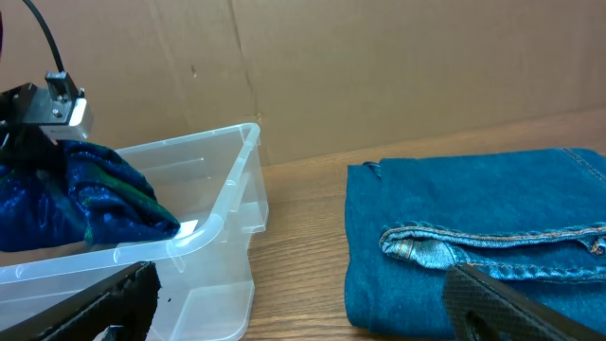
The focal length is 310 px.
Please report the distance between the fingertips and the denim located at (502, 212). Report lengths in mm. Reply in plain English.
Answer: Close to 296 millimeters.
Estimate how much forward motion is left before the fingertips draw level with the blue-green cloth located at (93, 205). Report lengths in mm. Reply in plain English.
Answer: Roughly 215 millimeters ahead of the tips.
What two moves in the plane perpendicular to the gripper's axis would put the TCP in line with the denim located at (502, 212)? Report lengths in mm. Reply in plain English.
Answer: To center the denim located at (502, 212) on the tool axis, the gripper moves 203 millimeters right and 97 millimeters down.
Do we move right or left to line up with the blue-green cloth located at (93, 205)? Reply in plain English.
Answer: The blue-green cloth located at (93, 205)? left.
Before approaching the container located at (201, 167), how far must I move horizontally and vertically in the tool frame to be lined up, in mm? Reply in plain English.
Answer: It's 155 millimeters left and 123 millimeters down in the gripper's frame.
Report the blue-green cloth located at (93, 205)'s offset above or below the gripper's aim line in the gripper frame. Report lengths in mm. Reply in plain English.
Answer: Go 104 millimeters down.
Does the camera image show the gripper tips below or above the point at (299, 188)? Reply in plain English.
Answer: In the camera image, the gripper tips are below the point at (299, 188).
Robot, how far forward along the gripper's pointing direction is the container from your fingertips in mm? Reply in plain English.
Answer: 360 millimeters more.
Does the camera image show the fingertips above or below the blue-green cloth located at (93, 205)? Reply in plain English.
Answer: In the camera image, the fingertips are below the blue-green cloth located at (93, 205).
